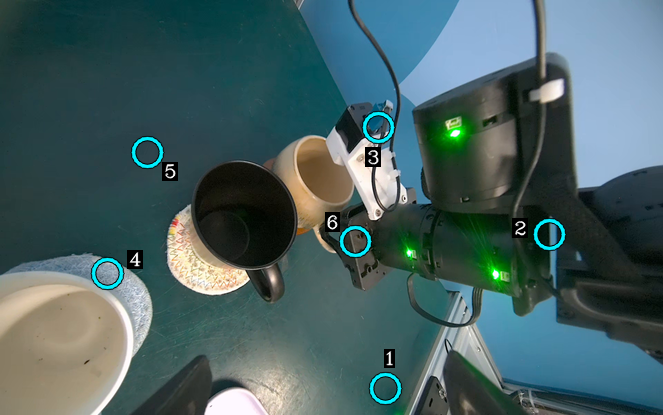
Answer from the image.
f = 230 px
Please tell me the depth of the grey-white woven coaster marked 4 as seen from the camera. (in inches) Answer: Around 8.3 inches
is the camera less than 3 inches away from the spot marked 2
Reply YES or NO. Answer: NO
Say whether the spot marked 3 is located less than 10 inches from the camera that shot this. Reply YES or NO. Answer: YES
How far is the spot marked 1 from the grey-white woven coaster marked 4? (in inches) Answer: Around 15.7 inches
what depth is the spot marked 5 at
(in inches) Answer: Around 9.8 inches
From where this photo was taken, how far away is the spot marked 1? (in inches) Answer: Around 14.9 inches
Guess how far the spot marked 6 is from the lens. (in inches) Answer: Around 7.9 inches
